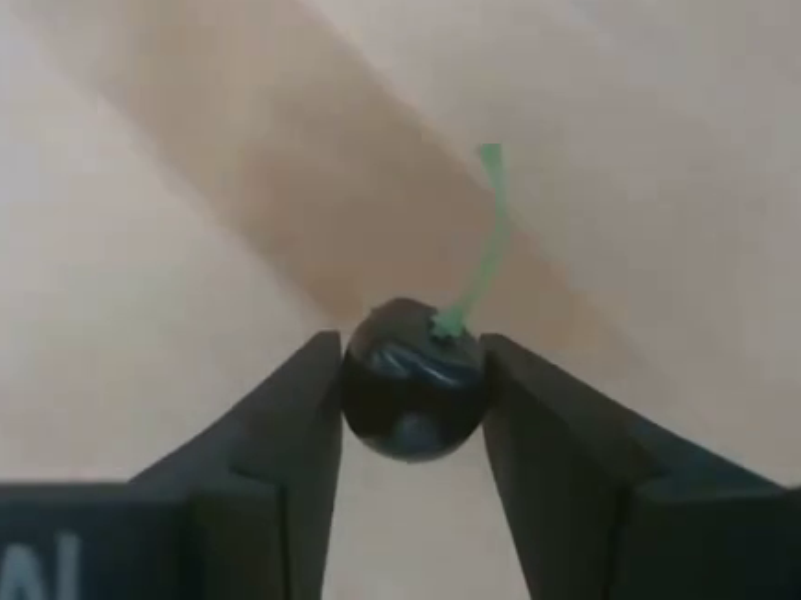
[INFO] the dark cherry at (413, 372) distance from lens: 9.2 cm
[INFO] the dark cherry at (413, 372) width across: 2.4 cm
